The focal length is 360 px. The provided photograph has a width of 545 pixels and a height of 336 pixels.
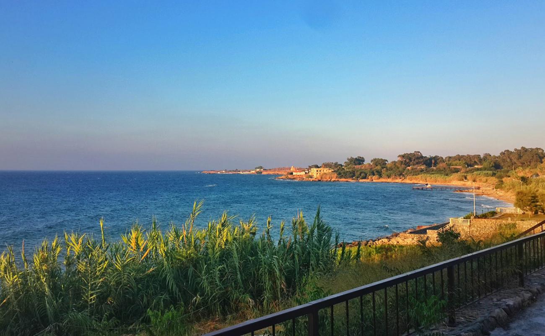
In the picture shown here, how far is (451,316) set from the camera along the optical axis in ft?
15.0

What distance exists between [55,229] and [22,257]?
37189mm

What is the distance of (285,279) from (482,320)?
5.55 meters

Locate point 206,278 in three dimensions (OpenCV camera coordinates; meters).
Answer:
(-1.70, 2.82, 9.13)

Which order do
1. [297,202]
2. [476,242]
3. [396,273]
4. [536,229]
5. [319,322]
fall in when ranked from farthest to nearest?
[297,202]
[536,229]
[476,242]
[396,273]
[319,322]

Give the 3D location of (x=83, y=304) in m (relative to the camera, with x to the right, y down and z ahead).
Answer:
(-4.37, 3.15, 8.24)

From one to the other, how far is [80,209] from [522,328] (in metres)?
66.2

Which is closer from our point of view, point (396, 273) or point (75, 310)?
point (396, 273)

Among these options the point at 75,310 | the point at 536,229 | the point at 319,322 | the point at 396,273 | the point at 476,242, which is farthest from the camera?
the point at 536,229

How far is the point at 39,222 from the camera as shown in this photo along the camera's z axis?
1774 inches

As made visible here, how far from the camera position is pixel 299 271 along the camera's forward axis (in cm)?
988

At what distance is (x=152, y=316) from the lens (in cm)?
551

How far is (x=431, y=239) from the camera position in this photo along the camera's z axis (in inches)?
1038

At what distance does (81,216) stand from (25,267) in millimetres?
48309

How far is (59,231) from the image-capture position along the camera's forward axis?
127ft

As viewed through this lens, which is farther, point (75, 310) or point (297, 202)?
point (297, 202)

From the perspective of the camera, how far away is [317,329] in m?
2.97

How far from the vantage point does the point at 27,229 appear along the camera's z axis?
132ft

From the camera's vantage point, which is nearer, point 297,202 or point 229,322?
point 229,322

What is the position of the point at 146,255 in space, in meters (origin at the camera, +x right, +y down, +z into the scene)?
(-3.55, 2.46, 10.07)

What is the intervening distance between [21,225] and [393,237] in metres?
43.2

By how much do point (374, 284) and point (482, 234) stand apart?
639 inches

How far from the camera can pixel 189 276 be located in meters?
9.38
